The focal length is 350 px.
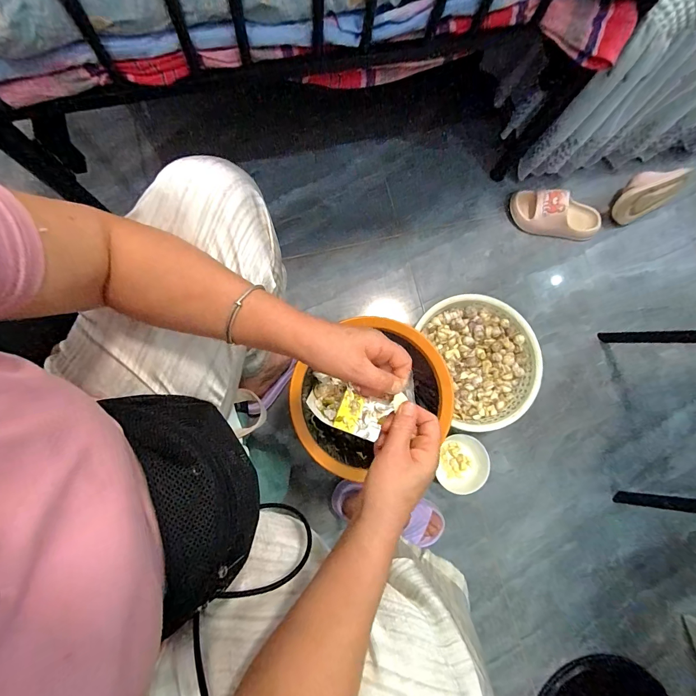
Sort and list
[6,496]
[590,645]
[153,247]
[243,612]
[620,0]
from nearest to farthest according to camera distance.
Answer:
[6,496] → [153,247] → [243,612] → [620,0] → [590,645]

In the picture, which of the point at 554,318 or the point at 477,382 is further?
the point at 554,318

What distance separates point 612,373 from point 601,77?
0.638 m

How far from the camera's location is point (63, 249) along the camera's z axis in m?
0.265

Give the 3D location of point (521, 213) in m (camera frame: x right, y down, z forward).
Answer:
(0.448, -0.346, 0.913)

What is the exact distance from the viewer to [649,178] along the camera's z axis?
87.6cm

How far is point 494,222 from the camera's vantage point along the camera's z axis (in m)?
0.932

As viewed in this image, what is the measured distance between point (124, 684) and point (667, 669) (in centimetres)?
108.3

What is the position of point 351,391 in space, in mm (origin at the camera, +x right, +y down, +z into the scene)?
(7, 82, 664)

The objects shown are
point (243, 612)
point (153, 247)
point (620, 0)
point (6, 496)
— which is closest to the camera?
point (6, 496)

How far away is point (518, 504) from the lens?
80.9cm

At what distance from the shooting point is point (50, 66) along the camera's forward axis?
0.419 m

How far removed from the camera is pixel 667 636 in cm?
76.4

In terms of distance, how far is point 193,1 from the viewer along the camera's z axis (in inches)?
15.37

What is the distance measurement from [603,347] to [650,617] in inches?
23.80

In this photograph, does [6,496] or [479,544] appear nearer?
[6,496]

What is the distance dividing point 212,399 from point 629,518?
95.1cm

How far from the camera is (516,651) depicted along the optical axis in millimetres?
756

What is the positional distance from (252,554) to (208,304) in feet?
0.960

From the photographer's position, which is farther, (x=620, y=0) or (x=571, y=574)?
(x=571, y=574)

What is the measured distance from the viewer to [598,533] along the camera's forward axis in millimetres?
803

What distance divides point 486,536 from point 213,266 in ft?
2.644

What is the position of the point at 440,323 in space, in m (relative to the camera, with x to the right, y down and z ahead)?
(0.208, -0.056, 0.800)
